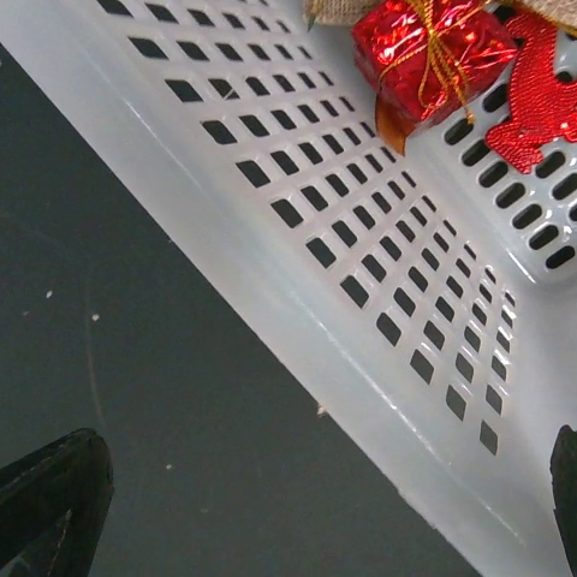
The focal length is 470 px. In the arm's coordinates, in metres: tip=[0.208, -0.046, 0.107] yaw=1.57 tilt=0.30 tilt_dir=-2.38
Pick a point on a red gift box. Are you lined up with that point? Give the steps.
Red gift box: at (429, 54)
Going straight down, the gripper lands at: (387, 318)
Gap right in the image ≈ 0.014 m
Gap up in the image ≈ 0.090 m
Image right, in the arm's axes = (cos(yaw), sin(yaw)) = (cos(1.57), sin(1.57)) = (0.001, 1.000)
Image up, in the arm's axes = (-sin(yaw), cos(yaw)) = (-1.000, 0.001)
Move = gap right × image right + gap up × image up = 0.014 × (0.001, 1.000) + 0.090 × (-1.000, 0.001) = (-0.090, 0.014) m
New position = tip + move = (0.208, -0.046) + (-0.090, 0.014) = (0.118, -0.032) m
Distance to move = √((-0.090)² + 0.014²) = 0.091 m
Lined up (within 0.02 m)? 0.091 ≥ 0.02, so no
